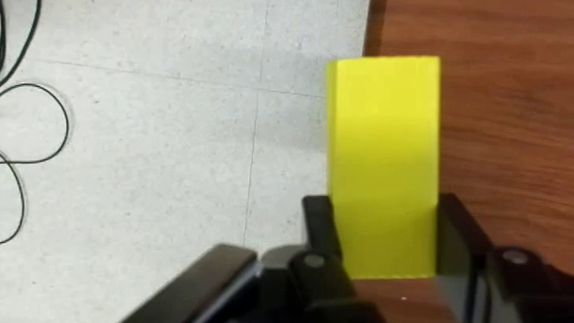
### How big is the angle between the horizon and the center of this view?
73 degrees

